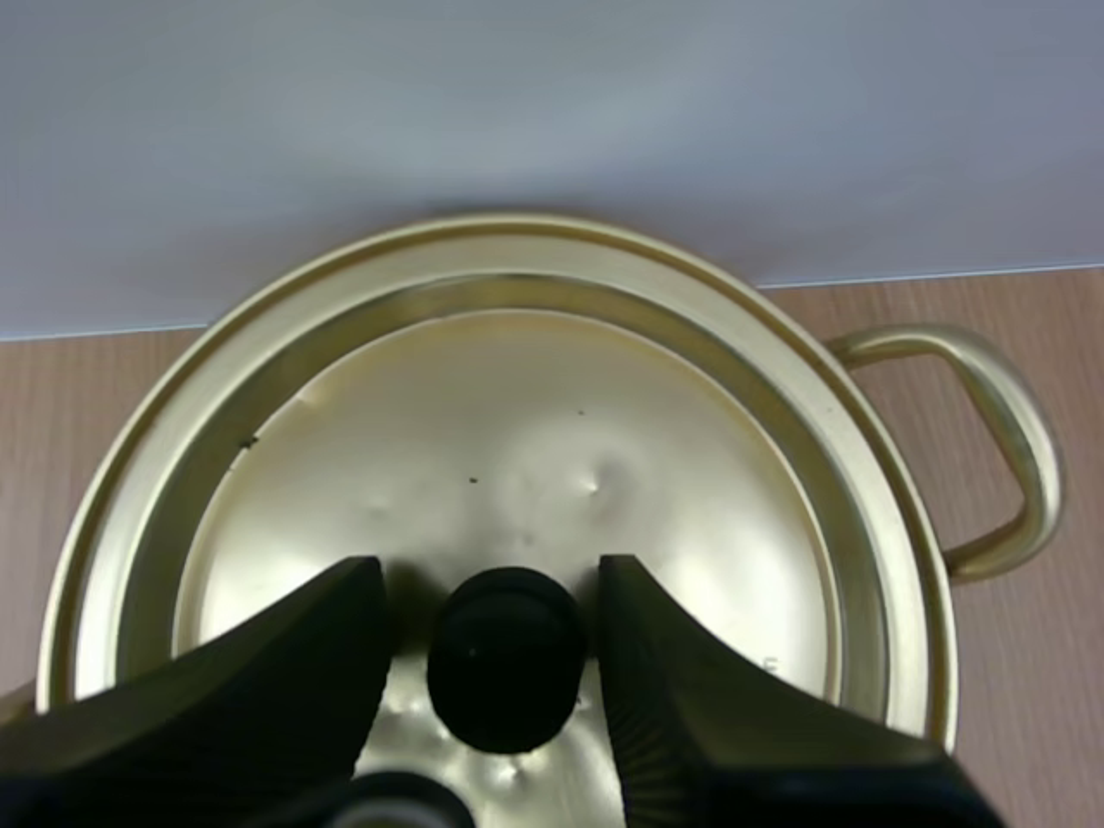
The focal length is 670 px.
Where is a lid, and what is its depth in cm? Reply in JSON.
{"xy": [457, 397], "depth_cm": 13.9}
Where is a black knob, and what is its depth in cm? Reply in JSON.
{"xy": [508, 651], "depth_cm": 11.1}
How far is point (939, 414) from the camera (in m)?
0.213
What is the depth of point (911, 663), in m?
0.132
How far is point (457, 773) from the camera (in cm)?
12.1
